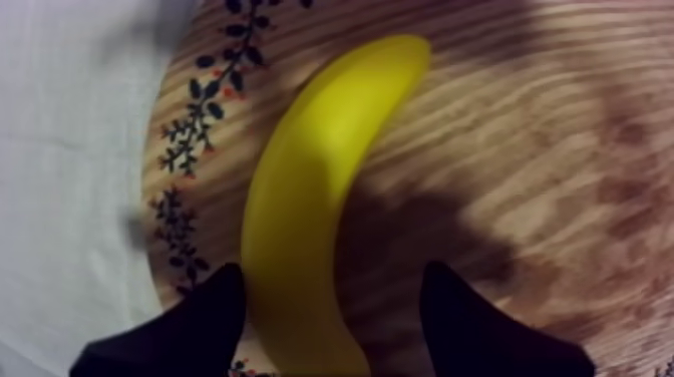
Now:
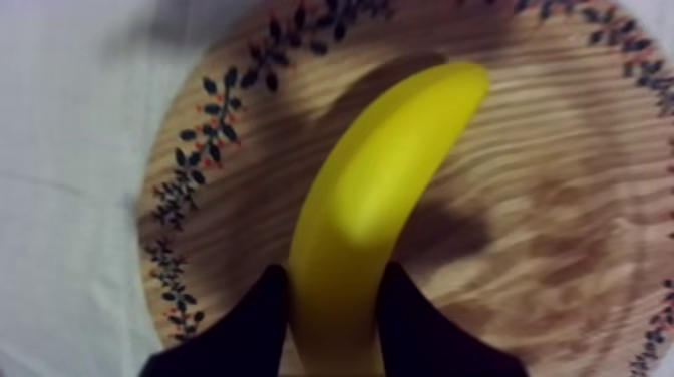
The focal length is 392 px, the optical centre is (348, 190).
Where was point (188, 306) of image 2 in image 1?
[199, 273]
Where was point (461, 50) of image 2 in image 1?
out of view
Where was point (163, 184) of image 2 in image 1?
[174, 123]
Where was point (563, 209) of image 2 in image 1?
[629, 148]
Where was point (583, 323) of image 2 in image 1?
[648, 284]
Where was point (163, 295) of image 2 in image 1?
[171, 260]
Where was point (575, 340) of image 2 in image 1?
[640, 304]
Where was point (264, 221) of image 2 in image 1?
hidden
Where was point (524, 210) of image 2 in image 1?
[589, 147]
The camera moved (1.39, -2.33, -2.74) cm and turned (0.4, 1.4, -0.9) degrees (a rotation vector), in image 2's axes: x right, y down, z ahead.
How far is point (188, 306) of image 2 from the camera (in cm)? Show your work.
Same point in image 1: (199, 273)
Lens distortion: too large to triangulate
Estimated depth ~ 17.7 cm
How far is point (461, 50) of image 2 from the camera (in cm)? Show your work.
Same point in image 1: out of view, so can't triangulate
Estimated depth ~ 14.4 cm
